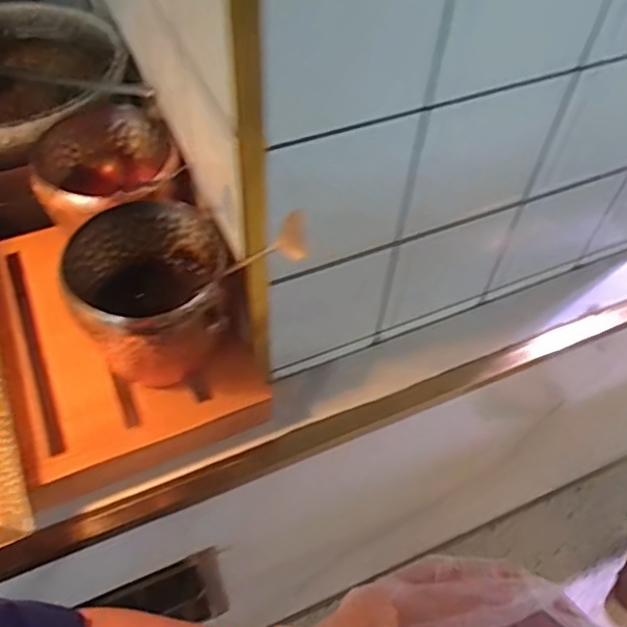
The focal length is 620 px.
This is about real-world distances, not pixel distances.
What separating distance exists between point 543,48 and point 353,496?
1047mm

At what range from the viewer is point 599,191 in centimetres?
69.5

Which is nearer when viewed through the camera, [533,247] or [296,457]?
[296,457]

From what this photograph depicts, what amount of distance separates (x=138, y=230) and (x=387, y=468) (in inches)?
37.27

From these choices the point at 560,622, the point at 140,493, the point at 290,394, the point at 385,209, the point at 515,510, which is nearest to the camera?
the point at 560,622

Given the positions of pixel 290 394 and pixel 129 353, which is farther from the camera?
pixel 290 394

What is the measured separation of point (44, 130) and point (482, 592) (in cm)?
61.5

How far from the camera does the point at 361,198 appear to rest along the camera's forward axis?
526 millimetres

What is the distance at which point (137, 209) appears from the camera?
0.616 meters

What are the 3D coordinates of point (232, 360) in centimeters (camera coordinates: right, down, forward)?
(-8.3, 4.8, 63.5)

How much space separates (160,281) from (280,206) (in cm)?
20.9

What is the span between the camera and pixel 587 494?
4.961ft

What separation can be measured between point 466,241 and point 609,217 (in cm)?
22.4

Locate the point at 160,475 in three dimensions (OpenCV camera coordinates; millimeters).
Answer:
(-154, 164, 629)

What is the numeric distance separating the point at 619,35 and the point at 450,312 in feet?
1.127

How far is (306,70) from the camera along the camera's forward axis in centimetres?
40.8

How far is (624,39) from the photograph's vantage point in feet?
1.699

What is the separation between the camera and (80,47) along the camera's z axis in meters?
0.824

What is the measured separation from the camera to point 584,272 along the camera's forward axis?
814mm

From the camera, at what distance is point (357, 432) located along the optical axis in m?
0.677

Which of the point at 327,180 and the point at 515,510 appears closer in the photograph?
the point at 327,180

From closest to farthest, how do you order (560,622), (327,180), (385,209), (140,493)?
(560,622), (327,180), (385,209), (140,493)

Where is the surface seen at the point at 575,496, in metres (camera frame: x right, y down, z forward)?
(0.635, 0.444, 1.510)
